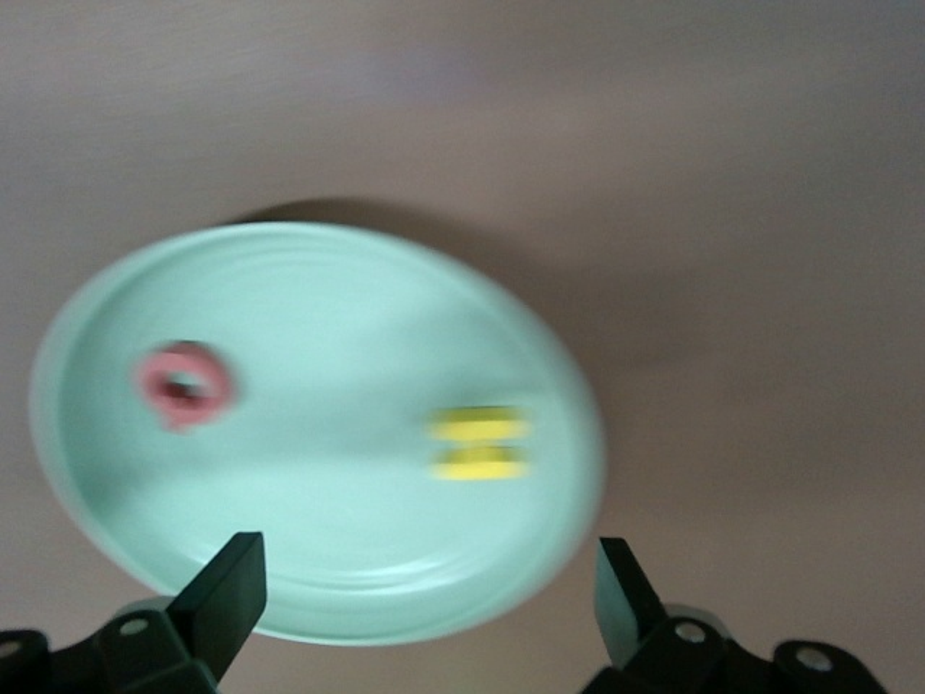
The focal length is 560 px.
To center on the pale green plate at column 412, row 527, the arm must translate left.
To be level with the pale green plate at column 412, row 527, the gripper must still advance 8 centimetres.
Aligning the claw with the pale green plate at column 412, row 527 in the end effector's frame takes 1 centimetre left and 2 centimetres down.
